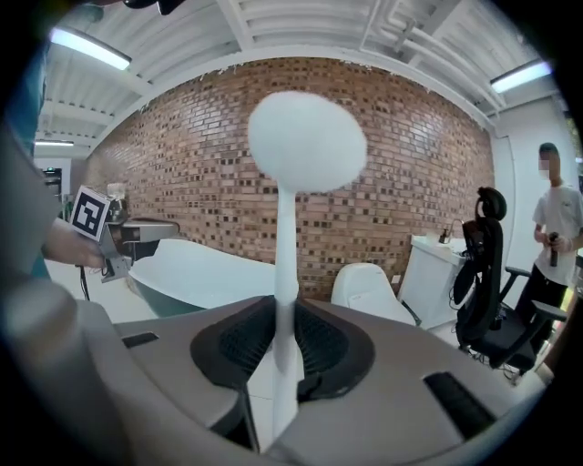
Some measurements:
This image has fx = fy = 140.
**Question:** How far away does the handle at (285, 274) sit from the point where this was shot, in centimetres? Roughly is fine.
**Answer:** 11 centimetres

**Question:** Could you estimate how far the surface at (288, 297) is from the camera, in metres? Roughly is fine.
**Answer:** 0.11 metres

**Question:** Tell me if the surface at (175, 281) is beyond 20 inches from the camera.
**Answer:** yes

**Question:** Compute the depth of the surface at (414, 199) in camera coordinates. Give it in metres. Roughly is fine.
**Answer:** 0.94 metres

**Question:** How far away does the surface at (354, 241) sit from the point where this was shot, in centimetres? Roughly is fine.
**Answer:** 107 centimetres

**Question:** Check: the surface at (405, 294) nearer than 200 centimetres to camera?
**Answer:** yes

